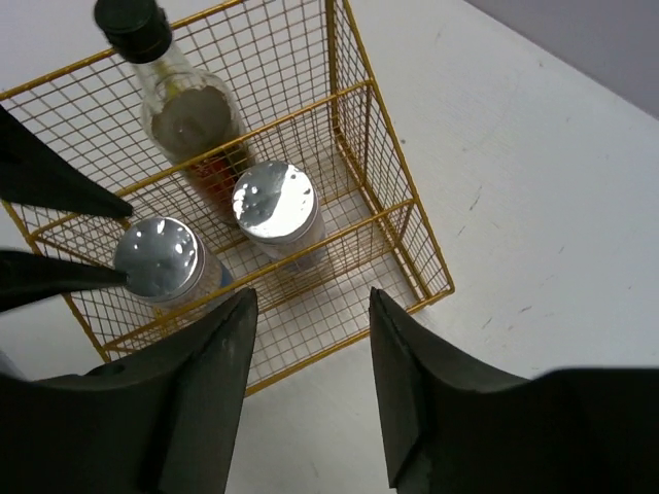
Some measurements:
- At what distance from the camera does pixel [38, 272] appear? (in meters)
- 0.160 meters
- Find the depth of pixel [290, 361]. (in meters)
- 0.422 meters
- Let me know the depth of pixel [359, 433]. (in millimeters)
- 404 millimeters
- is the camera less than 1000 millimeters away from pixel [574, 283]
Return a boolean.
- True
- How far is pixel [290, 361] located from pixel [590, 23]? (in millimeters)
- 499 millimeters
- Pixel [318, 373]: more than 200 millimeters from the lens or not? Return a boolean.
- True
